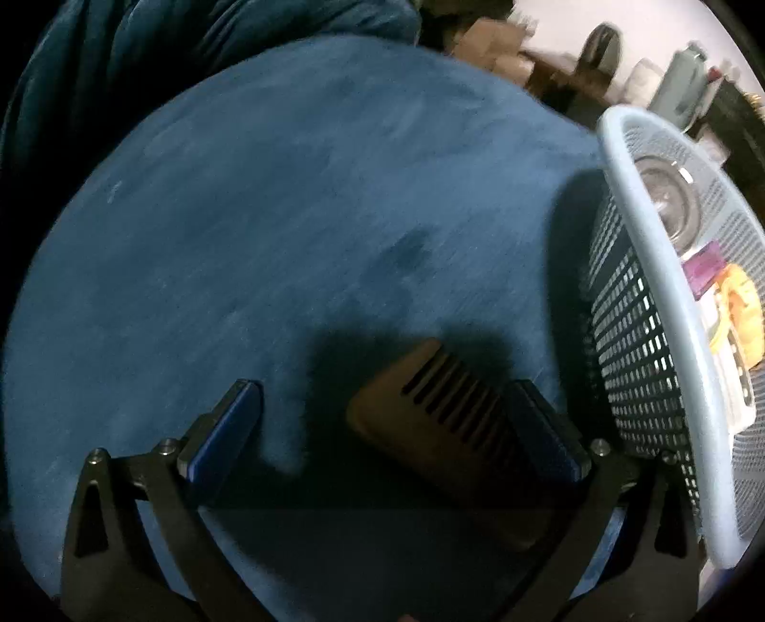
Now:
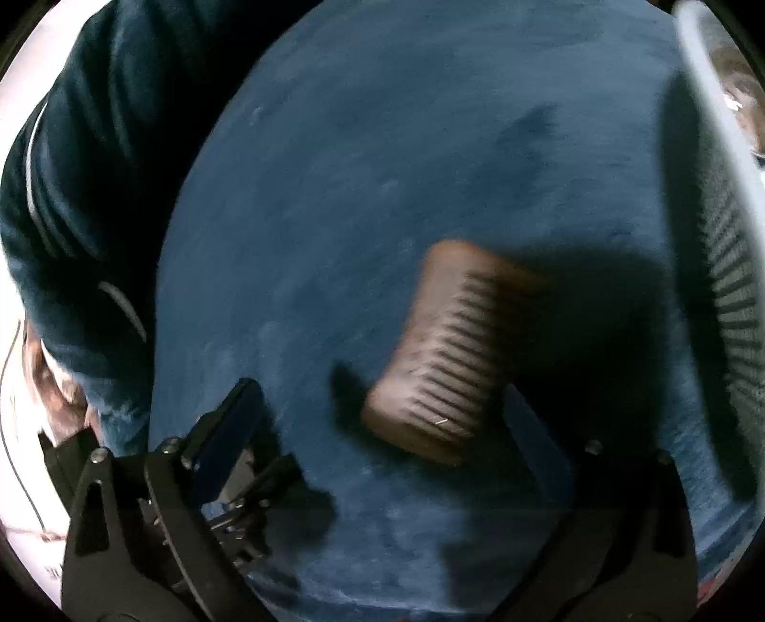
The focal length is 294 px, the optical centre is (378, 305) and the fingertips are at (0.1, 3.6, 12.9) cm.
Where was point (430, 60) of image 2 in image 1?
[296, 164]
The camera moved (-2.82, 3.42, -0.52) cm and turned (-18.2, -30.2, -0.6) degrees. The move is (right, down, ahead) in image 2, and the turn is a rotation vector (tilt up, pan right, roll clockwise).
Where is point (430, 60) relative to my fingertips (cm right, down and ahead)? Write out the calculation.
Same point in image 1: (296, 164)
Lens distortion: too large to triangulate
Depth by eye ≈ 16.1 cm
Right of the camera ≈ 3.9 cm
Down from the camera ≈ -18.4 cm
From the fingertips = (right, down, depth) - fingertips = (3.9, -18.4, 16.1) - (0.1, 3.6, 12.9) = (3.8, -22.0, 3.2) cm
Between the fingers? no
